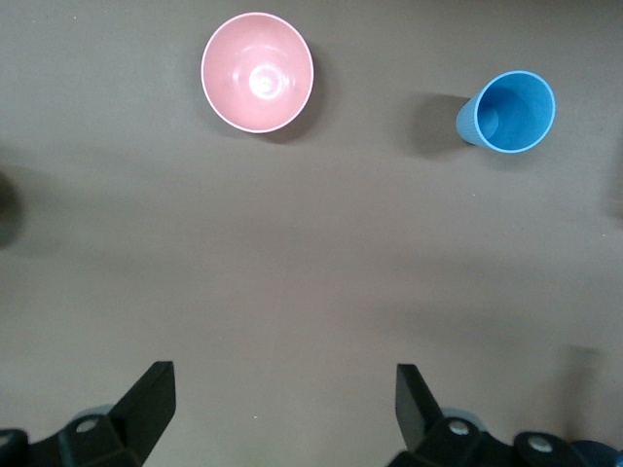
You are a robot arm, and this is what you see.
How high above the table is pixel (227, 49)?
~0.036 m

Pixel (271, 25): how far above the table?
~0.042 m

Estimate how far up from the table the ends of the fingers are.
~0.377 m

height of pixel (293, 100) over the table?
~0.027 m

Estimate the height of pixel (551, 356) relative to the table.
~0.000 m

